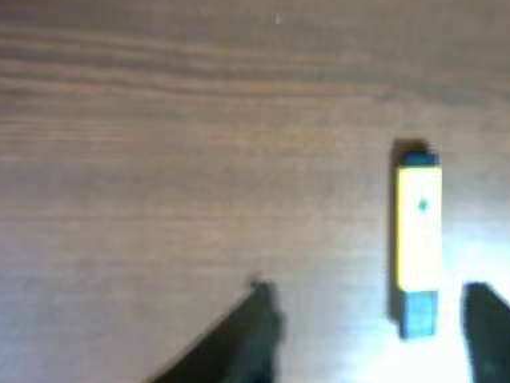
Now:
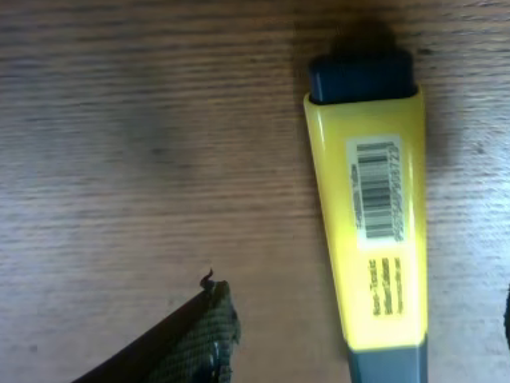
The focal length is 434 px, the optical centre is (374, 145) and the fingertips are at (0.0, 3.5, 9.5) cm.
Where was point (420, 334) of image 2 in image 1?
[437, 284]
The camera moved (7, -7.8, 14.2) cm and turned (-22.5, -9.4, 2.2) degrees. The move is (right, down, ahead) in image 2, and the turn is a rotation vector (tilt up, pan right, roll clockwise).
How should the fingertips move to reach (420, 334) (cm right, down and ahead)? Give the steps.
Same point in image 1: (437, 284)
Lens distortion: small
With the camera's turn undone = (437, 284) rotated by (22.5, 9.4, -2.2) degrees = (510, 107)
Shift in y = 107 − 334 = -227 px
Pixels from centre = 107 − 145 = -38 px
Depth = (focal length × move down − pixels from centre × move ahead) ÷ shift = (434 × (-7.8) − (-38) × 14.2) ÷ (-227) = (-3385.2 − (-539.6)) ÷ (-227) = -2845.6 ÷ (-227) = 12.5 cm
Right of the camera = (x − centre x) × depth ÷ focal length = (420 − 374) × 12.5 ÷ 434 = 1.3 cm
Down from the camera = (y − centre y) × depth ÷ focal length = (334 − 145) × 12.5 ÷ 434 = 5.4 cm
Offset = (right, down, depth) − fingertips = (1.3, 5.4, 12.5) − (0.0, 3.5, 9.5) = (1.3, 1.9, 3.0) cm
Between the fingers? no
